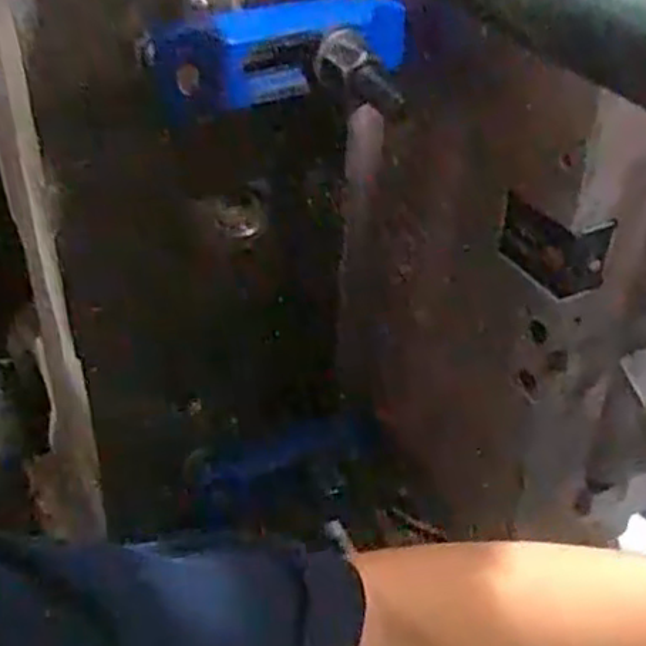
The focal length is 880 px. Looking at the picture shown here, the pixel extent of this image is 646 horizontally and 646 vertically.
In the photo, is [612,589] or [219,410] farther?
[219,410]

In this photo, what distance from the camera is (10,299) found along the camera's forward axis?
3.529ft

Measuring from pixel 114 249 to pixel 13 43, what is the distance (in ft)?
0.453

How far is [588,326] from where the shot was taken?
44.1cm

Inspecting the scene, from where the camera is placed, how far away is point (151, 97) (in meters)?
0.460

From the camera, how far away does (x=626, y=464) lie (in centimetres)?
49.3

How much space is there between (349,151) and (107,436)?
26.4 cm

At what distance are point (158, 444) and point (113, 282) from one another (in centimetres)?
11.9

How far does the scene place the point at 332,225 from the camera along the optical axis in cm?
52.3

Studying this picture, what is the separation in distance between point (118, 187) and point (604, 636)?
1.162 feet

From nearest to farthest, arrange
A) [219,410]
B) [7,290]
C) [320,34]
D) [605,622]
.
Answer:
1. [605,622]
2. [320,34]
3. [219,410]
4. [7,290]

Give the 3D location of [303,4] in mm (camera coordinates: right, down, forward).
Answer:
(-9, -153, 414)

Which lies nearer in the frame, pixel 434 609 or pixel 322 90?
pixel 434 609

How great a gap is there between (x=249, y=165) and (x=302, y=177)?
31 mm

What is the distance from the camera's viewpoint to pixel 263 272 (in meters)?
0.551

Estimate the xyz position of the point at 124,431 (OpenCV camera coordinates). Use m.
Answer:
(-0.133, 0.072, 0.604)

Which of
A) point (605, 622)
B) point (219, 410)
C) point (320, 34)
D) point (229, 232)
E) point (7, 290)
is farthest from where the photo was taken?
point (7, 290)

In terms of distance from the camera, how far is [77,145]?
1.631 ft

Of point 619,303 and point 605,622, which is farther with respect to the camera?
point 619,303

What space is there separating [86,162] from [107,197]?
0.026 m

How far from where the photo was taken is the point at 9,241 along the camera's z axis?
1.067 m

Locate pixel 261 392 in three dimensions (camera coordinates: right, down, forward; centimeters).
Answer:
(-4.1, 4.5, 58.8)

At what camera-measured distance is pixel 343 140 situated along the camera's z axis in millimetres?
476
